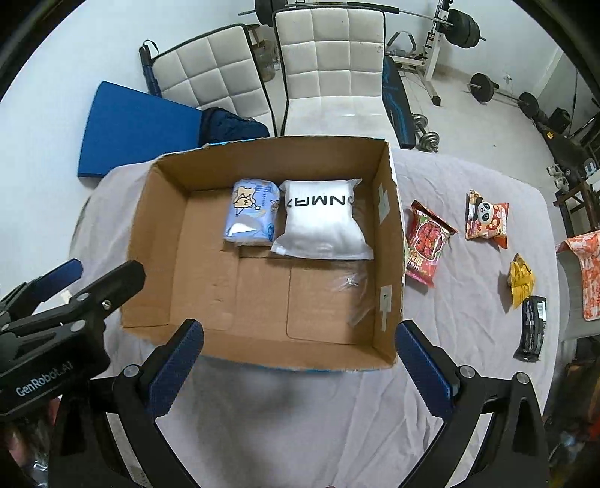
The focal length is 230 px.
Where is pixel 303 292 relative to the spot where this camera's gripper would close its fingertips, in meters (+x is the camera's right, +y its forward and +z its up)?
(0.006, 0.187, -0.016)

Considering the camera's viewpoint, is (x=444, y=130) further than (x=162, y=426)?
Yes

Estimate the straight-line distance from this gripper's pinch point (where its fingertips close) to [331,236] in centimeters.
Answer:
15.8

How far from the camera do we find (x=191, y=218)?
1.200ft

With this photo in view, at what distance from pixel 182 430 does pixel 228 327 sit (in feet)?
0.743

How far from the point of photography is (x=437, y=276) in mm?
300

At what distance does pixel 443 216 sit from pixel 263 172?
0.954ft

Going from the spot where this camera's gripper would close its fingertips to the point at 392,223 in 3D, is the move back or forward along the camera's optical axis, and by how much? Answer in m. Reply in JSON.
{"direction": "forward", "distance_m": 0.111}

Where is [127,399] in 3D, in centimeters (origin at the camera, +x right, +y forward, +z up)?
(-5.6, 4.8, -4.7)

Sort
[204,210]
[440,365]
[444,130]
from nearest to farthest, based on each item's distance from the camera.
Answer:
[440,365]
[204,210]
[444,130]

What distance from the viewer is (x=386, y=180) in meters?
0.254

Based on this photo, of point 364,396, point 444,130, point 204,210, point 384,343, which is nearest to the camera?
point 384,343

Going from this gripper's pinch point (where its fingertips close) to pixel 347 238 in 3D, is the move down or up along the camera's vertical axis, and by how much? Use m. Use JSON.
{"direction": "up", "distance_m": 0.055}

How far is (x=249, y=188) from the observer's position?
1.054 ft

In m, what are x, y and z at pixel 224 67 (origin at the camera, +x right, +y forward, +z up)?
(-0.263, 0.582, 0.662)

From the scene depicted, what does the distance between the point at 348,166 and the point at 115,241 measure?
0.463 meters

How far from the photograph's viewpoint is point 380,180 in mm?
279

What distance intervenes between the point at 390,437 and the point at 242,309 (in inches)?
12.03

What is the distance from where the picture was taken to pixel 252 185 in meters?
0.323

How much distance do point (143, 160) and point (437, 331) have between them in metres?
0.811

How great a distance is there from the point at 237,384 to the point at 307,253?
21.7 centimetres

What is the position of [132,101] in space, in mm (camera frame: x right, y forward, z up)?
(-501, 439, 462)

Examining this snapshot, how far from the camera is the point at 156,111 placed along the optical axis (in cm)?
53.0

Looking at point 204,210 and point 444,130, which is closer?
point 204,210

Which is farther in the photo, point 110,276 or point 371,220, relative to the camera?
point 371,220

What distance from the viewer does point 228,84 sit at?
0.651 m

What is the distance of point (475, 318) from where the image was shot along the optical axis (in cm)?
27.4
